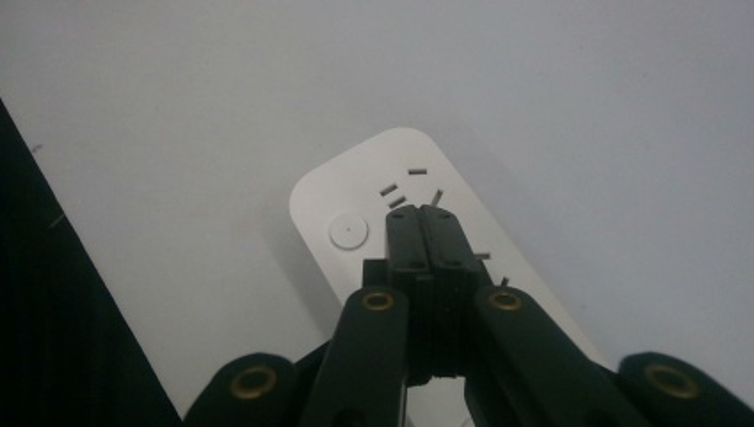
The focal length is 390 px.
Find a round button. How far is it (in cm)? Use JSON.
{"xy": [349, 228], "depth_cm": 14.8}
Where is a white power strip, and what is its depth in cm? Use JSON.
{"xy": [393, 173], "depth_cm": 15.6}
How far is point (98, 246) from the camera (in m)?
0.176
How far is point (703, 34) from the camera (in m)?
0.220
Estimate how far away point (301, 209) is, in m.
0.152
